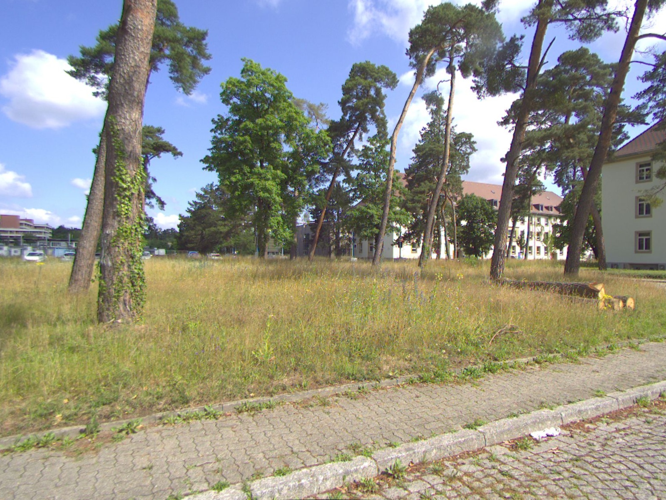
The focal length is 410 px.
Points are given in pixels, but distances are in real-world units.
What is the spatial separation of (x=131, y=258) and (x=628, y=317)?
9.08m

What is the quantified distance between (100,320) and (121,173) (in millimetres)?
1970

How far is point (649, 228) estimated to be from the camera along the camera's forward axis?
42.2 meters

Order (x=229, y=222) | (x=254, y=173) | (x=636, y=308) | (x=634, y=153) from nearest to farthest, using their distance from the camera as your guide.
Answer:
(x=636, y=308), (x=254, y=173), (x=634, y=153), (x=229, y=222)

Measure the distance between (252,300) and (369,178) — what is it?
115 feet

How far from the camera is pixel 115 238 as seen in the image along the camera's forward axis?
5.72m

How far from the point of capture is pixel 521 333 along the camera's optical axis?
6.42 meters

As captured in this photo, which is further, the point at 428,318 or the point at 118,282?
the point at 428,318

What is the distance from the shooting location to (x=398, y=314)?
712 centimetres

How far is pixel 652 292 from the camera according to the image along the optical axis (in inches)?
438

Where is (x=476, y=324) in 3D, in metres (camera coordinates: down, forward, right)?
(1.20, 6.86, 2.40)

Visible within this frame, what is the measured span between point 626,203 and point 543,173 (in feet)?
109

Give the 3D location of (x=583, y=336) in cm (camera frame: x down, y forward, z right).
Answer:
(136, 674, 410)

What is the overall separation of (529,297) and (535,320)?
1.50 metres

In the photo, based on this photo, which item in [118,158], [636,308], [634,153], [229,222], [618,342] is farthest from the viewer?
[229,222]

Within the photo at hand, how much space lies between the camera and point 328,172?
144ft

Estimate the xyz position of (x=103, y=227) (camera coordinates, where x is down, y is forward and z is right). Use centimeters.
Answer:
(-30, 570, -321)

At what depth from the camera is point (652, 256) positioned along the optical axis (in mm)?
41932

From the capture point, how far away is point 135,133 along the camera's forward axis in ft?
19.2

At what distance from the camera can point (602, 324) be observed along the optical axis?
747 centimetres

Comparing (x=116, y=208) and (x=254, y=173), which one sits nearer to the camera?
(x=116, y=208)

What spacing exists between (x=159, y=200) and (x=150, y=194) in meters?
1.06

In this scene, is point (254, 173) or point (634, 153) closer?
point (254, 173)
